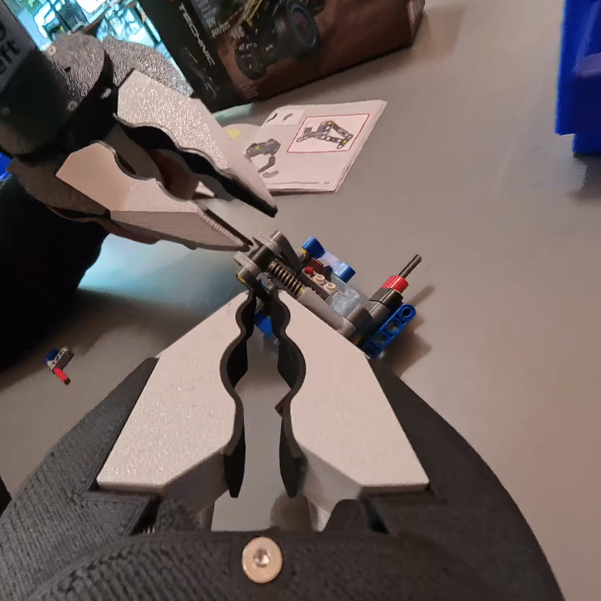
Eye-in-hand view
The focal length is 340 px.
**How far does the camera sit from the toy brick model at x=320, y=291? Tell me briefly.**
It's roughly 147 mm from the lens.

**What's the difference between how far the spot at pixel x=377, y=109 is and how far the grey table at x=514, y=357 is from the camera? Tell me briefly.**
Roughly 148 mm farther from the camera.

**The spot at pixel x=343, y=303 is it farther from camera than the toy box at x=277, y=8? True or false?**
False.

